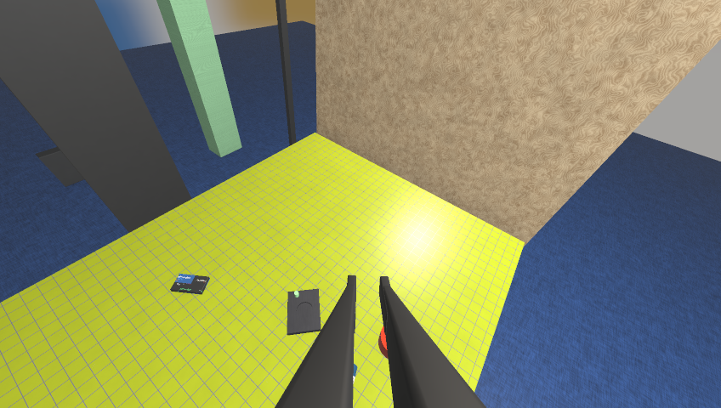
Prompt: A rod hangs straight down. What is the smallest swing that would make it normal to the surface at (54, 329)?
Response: About 0 deg.

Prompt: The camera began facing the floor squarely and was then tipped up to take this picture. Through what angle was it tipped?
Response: About 44 deg.

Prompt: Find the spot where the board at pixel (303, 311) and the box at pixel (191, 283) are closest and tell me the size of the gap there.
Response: About 162 mm.

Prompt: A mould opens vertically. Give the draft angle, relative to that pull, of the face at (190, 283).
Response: About 90 deg.

